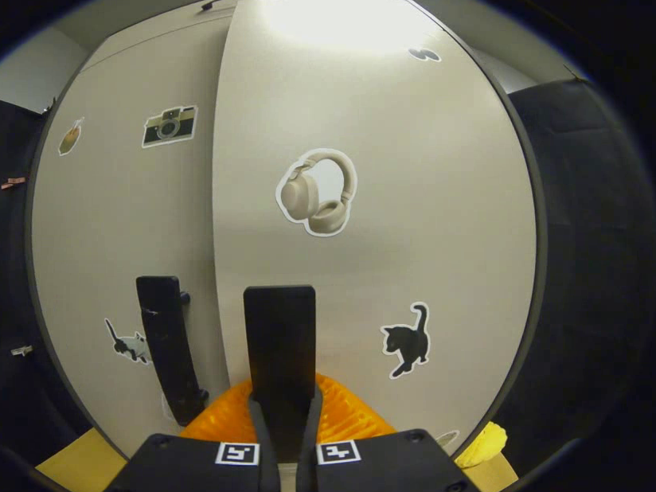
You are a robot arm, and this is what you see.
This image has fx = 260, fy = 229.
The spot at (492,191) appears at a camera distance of 14.5 centimetres.
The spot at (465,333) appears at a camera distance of 14.9 centimetres.
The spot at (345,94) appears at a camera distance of 13.3 centimetres.
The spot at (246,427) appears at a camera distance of 7.2 centimetres.
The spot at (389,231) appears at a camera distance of 14.0 centimetres.
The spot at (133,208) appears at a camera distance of 15.8 centimetres.
